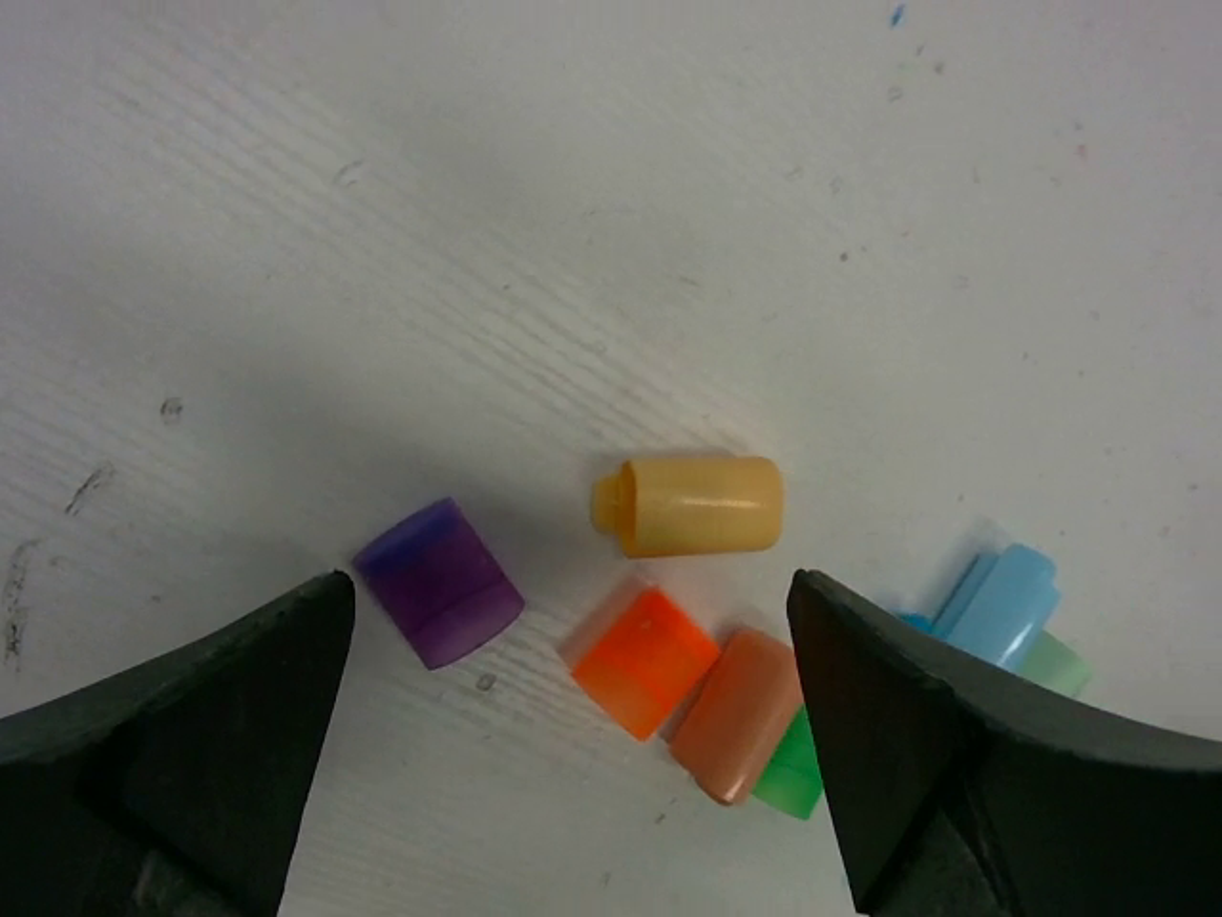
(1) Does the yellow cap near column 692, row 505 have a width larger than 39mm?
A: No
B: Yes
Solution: A
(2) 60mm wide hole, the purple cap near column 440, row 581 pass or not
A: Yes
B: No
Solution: A
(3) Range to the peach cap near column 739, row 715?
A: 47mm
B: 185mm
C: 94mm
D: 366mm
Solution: B
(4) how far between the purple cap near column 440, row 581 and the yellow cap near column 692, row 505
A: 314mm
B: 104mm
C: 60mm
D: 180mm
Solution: C
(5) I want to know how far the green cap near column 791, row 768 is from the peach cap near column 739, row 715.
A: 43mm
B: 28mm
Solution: B
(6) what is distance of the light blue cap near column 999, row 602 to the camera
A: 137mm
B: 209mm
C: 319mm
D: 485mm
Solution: B
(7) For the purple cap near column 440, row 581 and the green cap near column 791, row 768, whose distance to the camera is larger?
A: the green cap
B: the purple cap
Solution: A
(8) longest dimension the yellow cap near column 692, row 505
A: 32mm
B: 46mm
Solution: B
